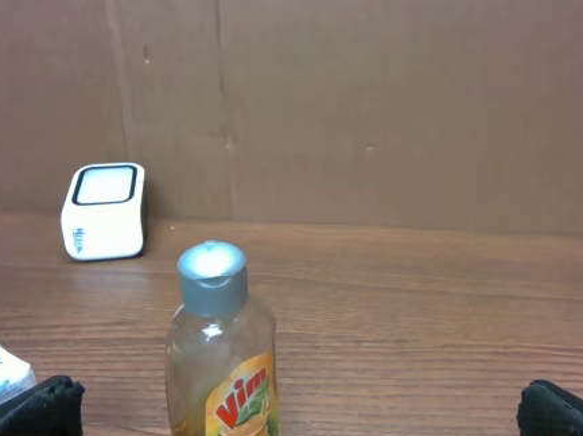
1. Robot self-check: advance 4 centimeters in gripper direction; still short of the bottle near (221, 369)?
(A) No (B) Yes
B
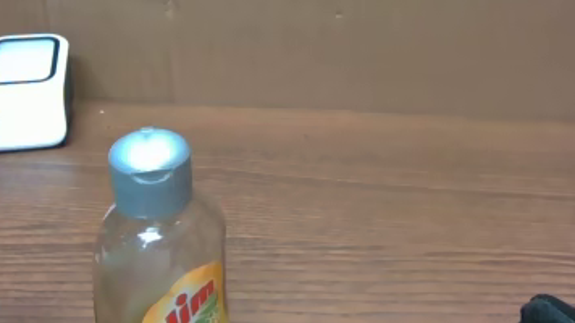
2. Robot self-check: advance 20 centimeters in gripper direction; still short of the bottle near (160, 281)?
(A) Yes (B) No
B
